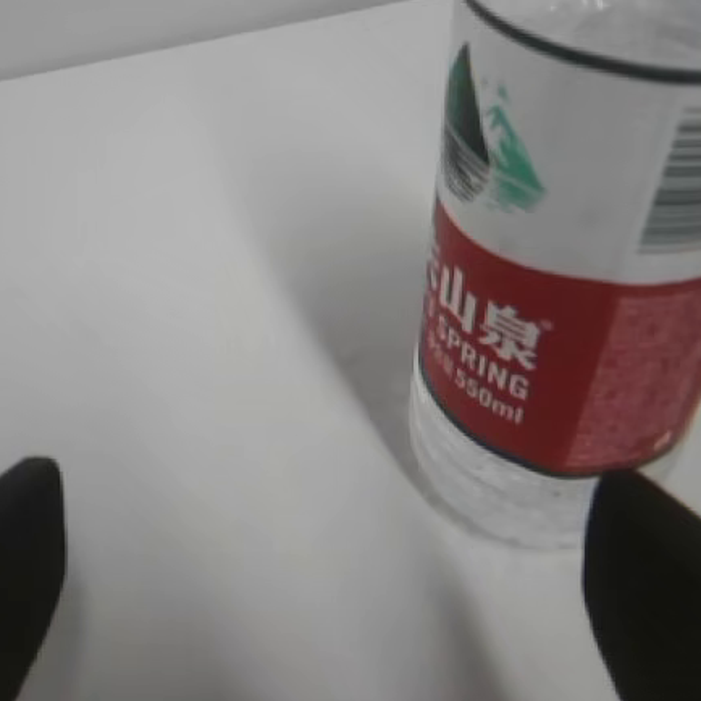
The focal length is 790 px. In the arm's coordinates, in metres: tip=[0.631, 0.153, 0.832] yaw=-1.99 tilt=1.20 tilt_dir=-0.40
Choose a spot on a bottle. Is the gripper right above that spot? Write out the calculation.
Bottle: at (593, 286)
Where the gripper would land: (339, 680)
Error right in the picture: about 0.041 m
Error up in the picture: about 0.025 m
Picture right, in the arm's axes = (cos(yaw), sin(yaw)) = (cos(-1.99), sin(-1.99)) = (-0.407, -0.913)
Picture up, in the arm's axes = (-sin(yaw), cos(yaw)) = (0.913, -0.407)
Move = error right * picture right + error up * picture up = 0.041 * (-0.407, -0.913) + 0.025 * (0.913, -0.407) = (0.006, -0.048) m
New position = tip + move = (0.631, 0.153) + (0.006, -0.048) = (0.637, 0.105) m
Distance to move = sqrt(0.006^2 + (-0.048)^2) = 0.048 m
Lined up (within 0.02 m)? 0.048 >= 0.02, so no
